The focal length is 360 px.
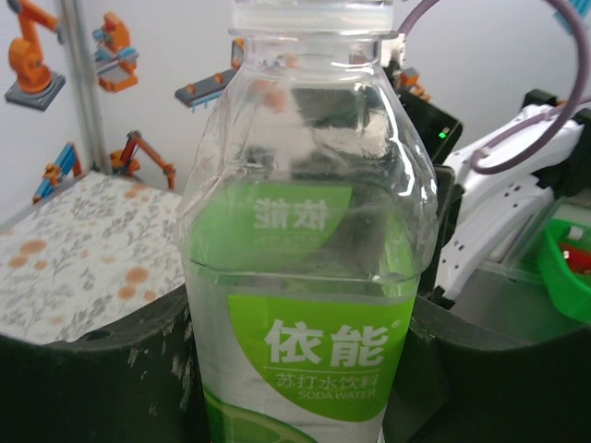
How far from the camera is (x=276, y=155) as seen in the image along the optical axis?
7.7 centimetres

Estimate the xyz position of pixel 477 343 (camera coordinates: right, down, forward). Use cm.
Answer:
(3.8, 2.5, 7.3)

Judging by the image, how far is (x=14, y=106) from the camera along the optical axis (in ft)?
2.21

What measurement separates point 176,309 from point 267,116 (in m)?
0.05

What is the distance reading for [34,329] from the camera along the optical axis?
0.53m

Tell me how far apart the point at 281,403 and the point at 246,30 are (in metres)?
0.08

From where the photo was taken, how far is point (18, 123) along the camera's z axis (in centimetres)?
69.3

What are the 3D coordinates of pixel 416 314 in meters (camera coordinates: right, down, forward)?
(0.032, 0.024, 0.094)

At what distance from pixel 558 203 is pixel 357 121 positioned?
0.76 metres

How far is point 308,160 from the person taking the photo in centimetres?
7.6

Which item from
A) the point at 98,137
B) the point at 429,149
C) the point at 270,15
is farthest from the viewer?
the point at 98,137

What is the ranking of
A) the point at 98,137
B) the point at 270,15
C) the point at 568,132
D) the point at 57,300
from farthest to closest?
the point at 98,137 → the point at 57,300 → the point at 568,132 → the point at 270,15

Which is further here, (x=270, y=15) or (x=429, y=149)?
(x=429, y=149)

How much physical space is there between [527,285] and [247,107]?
0.90m

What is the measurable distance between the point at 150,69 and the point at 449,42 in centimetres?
59.2

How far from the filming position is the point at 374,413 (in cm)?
9.1

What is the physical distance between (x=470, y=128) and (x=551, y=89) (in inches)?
5.41

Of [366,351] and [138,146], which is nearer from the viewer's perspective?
[366,351]

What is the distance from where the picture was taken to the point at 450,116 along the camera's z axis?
0.887 feet

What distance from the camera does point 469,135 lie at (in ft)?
2.26

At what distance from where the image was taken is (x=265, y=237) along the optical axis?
73 mm

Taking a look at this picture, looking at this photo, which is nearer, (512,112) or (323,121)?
(323,121)

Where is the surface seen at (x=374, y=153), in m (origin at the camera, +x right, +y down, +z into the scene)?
(0.017, -0.015, 0.077)
